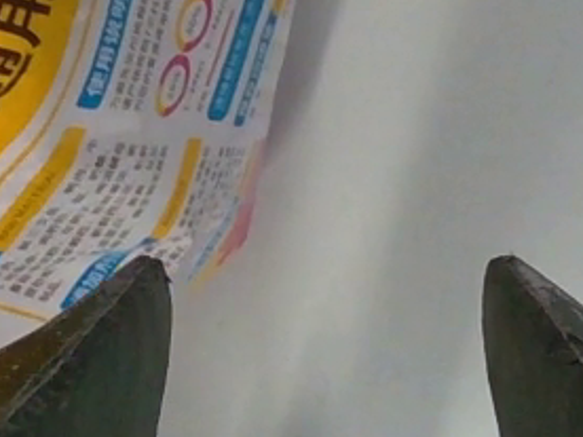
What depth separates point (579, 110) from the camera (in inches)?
16.87

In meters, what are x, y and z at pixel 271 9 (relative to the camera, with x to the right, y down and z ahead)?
(-0.006, -0.067, 0.288)

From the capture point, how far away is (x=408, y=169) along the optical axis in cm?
43.7

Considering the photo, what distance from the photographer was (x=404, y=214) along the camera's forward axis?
440 millimetres

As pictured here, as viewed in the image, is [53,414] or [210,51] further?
[210,51]

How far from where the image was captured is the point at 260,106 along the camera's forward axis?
0.31 meters

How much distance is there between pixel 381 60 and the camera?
432mm

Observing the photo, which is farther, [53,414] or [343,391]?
[343,391]

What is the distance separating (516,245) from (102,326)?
0.35 meters

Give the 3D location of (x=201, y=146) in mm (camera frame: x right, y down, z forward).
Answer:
(-27, -22, 276)

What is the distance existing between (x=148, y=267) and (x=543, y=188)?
0.33 meters

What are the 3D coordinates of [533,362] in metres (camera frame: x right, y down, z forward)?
(0.030, 0.017, 0.111)

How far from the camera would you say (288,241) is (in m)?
0.45

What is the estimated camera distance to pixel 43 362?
10.0 cm

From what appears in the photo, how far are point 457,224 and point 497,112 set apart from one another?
0.188ft

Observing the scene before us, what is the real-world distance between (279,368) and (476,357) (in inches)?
3.78

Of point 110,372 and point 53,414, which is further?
point 110,372

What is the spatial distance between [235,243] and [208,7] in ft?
0.47

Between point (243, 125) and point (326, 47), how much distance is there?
145mm

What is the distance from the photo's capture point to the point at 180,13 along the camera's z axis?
0.24 metres

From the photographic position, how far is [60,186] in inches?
8.96

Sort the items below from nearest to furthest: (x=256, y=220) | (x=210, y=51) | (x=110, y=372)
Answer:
(x=110, y=372) → (x=210, y=51) → (x=256, y=220)

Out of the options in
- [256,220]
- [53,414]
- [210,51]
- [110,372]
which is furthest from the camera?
[256,220]
